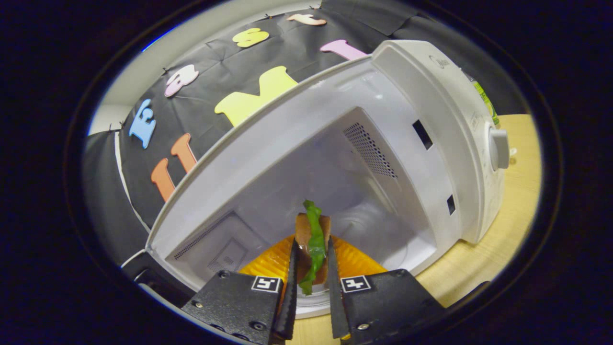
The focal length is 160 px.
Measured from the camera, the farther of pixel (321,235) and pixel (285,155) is pixel (321,235).
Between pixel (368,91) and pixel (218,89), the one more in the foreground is pixel (368,91).
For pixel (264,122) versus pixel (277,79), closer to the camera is pixel (264,122).
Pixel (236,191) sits 8.1 centimeters from the camera.
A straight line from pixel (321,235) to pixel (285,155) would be 7.9 centimeters long.
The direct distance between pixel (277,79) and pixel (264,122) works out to 55.3 centimeters.
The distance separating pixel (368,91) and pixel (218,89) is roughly 68.1 centimeters.
